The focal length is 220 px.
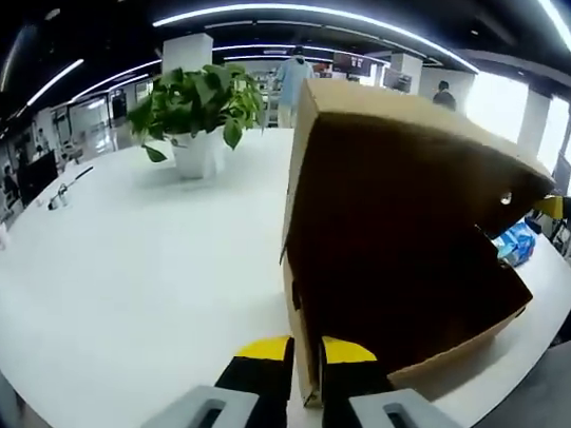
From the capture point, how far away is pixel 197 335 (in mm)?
212

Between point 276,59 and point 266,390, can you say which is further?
point 276,59

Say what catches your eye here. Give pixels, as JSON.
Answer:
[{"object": "shoe box", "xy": [402, 245]}]

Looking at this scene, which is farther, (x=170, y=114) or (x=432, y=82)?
(x=432, y=82)

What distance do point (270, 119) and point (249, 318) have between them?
3.036 m

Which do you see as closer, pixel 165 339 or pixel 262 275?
pixel 165 339

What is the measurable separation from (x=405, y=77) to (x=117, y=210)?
4038mm

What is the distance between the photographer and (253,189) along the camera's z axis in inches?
19.59

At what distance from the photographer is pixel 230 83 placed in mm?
437

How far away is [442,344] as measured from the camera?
18.3 cm

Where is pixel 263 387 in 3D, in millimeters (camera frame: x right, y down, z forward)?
(-9, 58, 59)

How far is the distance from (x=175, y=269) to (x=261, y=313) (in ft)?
0.488

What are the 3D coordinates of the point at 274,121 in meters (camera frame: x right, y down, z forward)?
(-0.165, -1.276, 2.888)

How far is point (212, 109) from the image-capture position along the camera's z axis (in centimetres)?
43.2

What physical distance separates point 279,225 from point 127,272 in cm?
27.5

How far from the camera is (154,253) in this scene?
320 millimetres

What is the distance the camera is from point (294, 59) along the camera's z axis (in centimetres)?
222.6

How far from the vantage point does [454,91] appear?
11.750ft
